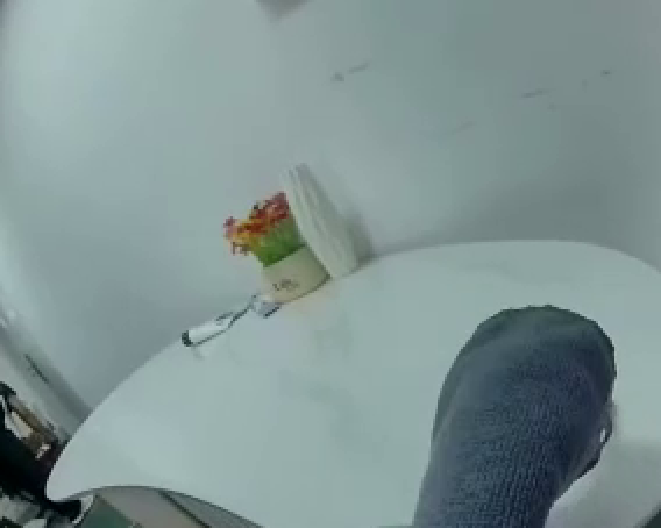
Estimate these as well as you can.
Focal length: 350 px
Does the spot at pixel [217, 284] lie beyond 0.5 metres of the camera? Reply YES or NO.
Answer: YES
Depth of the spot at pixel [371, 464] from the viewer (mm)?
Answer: Its depth is about 209 millimetres.
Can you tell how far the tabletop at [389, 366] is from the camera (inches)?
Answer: Close to 12 inches.
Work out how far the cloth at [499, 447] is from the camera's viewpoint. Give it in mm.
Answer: Approximately 73 millimetres.
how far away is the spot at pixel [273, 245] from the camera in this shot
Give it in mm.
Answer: Somewhere near 690 millimetres.
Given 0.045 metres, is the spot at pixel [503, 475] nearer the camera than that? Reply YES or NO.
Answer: NO
